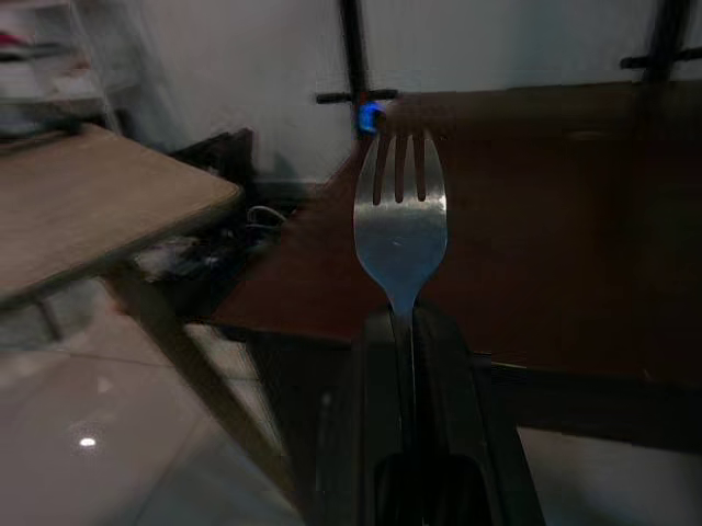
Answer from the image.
Operator: Which one is farther, camera-wise: point 572,364 or point 368,426?
A: point 368,426
B: point 572,364
Robot: B
Operator: farther from camera: point 472,376 or point 392,172?
A: point 472,376
B: point 392,172
Robot: B
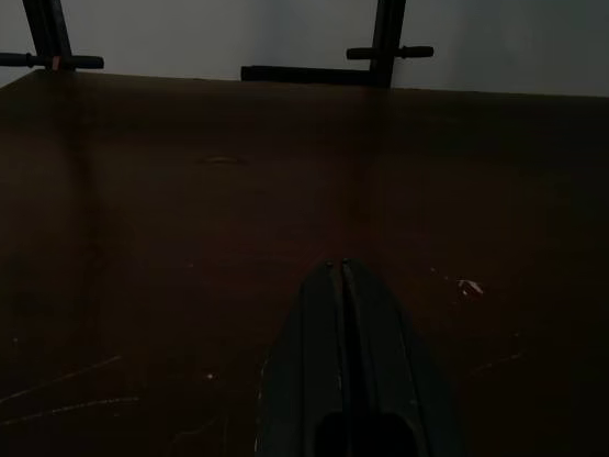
Operator: farther from camera: point 291,149 or point 195,367?
A: point 195,367
B: point 291,149
Robot: B
